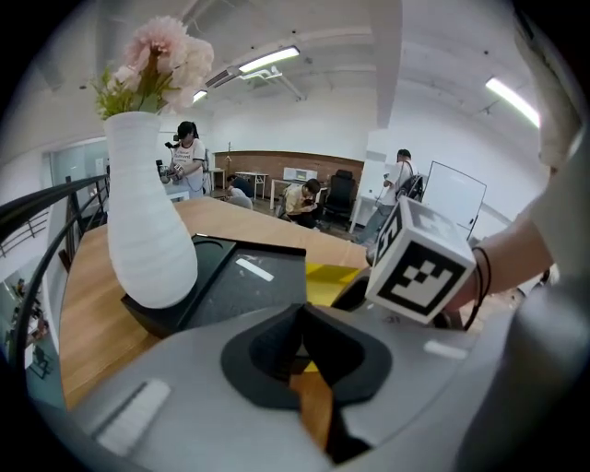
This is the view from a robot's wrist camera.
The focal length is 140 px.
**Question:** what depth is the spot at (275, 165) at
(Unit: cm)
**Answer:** about 355.0 cm

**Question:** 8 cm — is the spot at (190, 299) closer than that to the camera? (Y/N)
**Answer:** N

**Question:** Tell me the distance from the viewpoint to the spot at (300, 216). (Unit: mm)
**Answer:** about 2278 mm

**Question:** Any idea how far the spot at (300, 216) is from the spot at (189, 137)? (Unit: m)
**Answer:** about 1.872 m

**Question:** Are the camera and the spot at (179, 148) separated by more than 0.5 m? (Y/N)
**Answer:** Y

